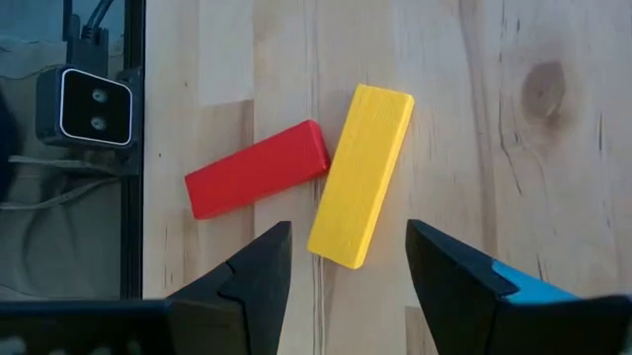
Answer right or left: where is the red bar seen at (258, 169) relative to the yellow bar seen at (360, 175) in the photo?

left

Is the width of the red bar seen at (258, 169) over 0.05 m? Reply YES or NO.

NO

